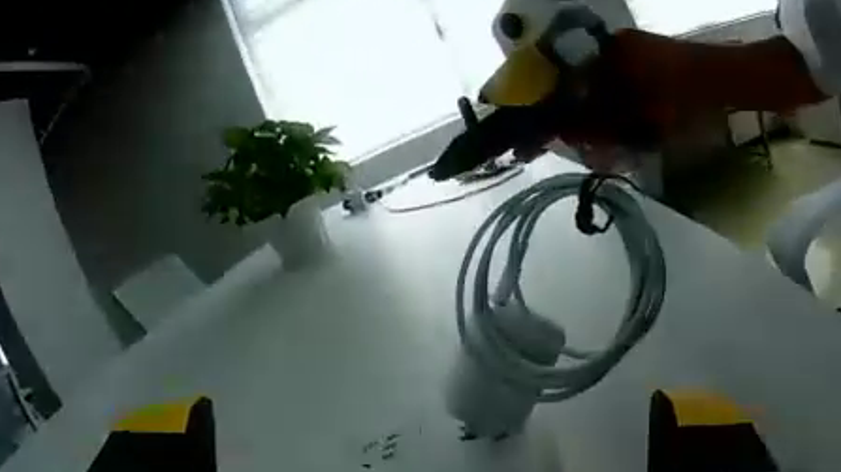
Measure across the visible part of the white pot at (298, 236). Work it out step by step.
Physical span ≈ 12.5 cm
Edges: (275, 247), (323, 224)
Apparent span = √((323 - 275)² + (247 - 224)²) = 53 px
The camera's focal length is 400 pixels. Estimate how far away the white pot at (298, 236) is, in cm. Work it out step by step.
Depth = focal length · physical span / apparent span = 400 · 12.5 / 53 = 94.3 cm
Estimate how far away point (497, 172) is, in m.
0.86
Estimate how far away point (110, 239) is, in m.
2.46
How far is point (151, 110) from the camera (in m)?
2.27
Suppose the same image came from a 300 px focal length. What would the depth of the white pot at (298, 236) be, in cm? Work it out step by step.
Depth = focal length · physical span / apparent span = 300 · 12.5 / 53 = 70.8 cm
